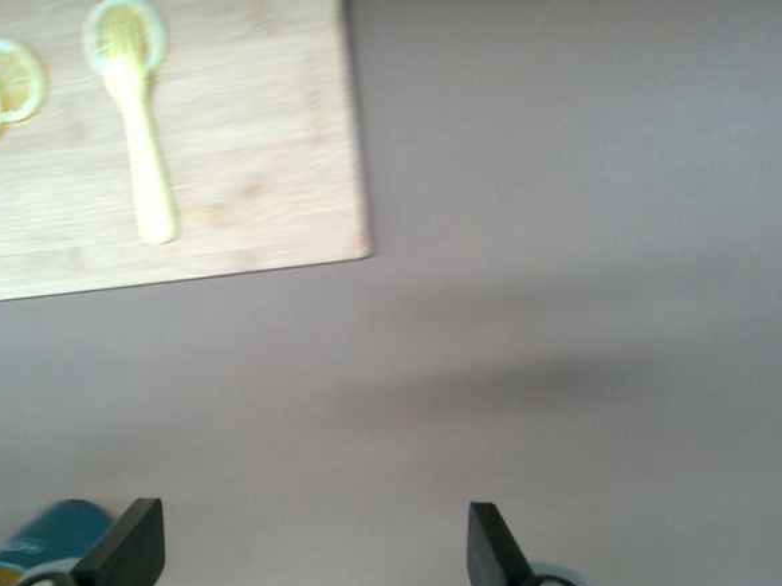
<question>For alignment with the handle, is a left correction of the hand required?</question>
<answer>Yes.</answer>
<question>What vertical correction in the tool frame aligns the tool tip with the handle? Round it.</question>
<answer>Up 14 cm.</answer>
